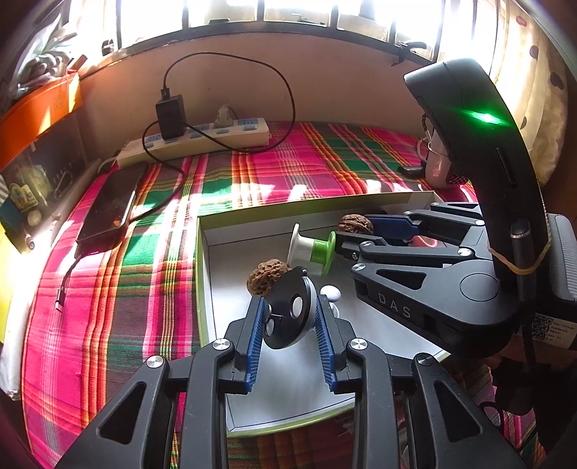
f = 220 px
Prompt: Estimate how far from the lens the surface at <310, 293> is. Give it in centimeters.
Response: 10.8

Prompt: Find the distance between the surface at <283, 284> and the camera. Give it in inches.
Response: 4.9

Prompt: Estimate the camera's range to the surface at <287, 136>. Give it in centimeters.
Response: 34.8

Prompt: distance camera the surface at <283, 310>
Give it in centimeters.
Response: 11.7

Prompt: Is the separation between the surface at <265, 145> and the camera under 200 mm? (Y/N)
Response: N.

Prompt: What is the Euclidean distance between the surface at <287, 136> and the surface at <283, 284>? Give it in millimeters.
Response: 305

